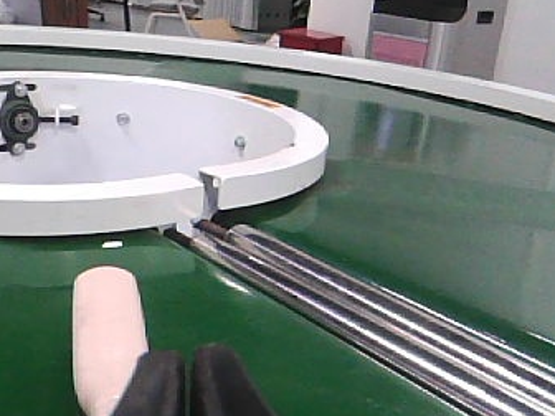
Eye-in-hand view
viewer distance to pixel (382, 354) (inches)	21.7
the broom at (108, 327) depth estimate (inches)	16.4
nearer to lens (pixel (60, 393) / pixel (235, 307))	pixel (60, 393)
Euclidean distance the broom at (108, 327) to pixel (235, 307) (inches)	7.3
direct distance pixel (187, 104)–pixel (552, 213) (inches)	20.5
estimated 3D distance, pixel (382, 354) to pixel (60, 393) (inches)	8.5
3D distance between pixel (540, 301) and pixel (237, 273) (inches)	9.4
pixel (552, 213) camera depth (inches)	35.6
